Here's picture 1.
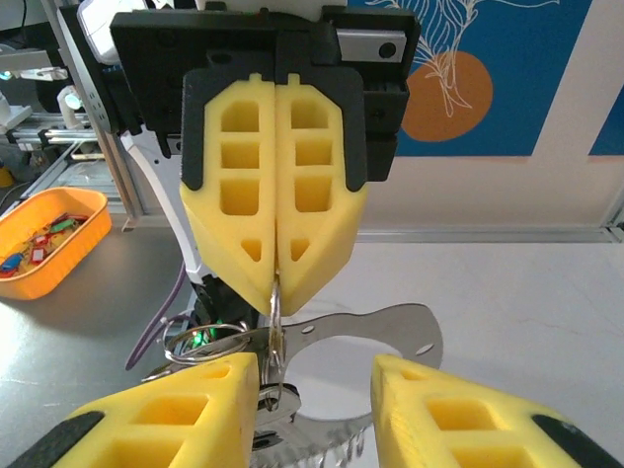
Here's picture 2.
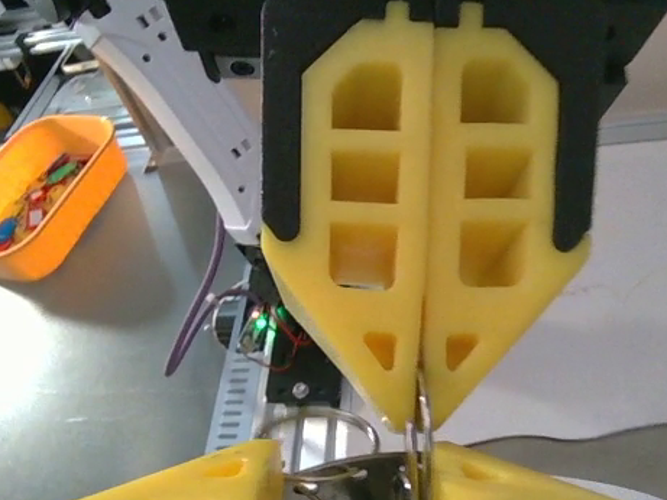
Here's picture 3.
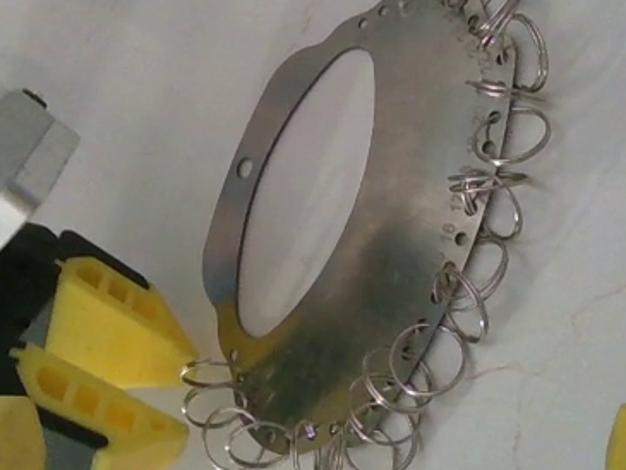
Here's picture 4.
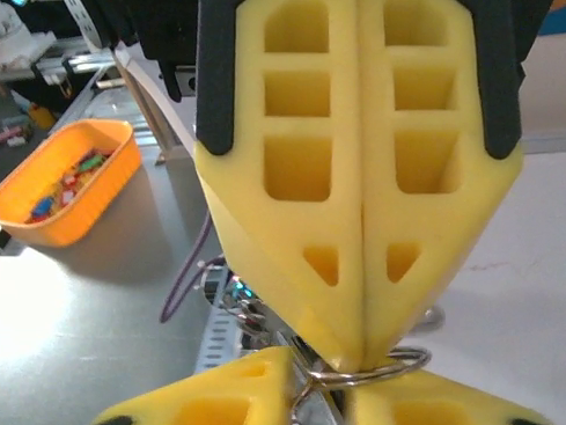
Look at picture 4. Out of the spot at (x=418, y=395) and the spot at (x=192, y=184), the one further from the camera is the spot at (x=192, y=184).
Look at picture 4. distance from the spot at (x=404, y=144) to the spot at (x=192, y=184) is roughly 701mm
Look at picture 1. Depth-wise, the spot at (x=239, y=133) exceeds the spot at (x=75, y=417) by 44mm.
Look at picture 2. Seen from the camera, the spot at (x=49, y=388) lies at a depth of 582mm.
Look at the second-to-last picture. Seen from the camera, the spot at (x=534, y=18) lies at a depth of 202mm.
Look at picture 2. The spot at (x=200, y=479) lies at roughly 76mm from the camera.
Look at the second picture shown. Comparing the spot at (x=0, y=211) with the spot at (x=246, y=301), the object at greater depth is the spot at (x=0, y=211).
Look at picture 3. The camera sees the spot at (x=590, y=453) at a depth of 170mm.
